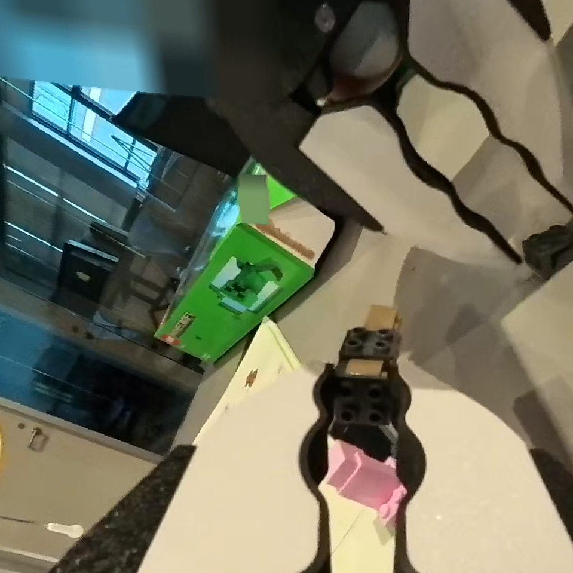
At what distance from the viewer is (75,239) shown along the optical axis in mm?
5300

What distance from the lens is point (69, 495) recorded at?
3387 mm

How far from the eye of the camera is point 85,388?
4.016 metres

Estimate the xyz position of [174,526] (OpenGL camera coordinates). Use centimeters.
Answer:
(-1.8, -3.9, -7.4)

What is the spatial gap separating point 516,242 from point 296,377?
139mm

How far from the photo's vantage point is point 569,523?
6.6 cm

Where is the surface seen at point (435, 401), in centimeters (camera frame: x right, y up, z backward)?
(3.4, -2.6, -10.2)

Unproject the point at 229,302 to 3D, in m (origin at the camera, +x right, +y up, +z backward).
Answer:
(-0.052, -0.023, -0.496)

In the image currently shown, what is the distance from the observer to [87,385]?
13.311ft

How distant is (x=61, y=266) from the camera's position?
4.698 m

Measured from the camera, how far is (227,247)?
1.421ft

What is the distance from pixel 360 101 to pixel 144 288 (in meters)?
4.372

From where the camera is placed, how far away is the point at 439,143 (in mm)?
344

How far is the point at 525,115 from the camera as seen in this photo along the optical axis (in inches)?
6.25
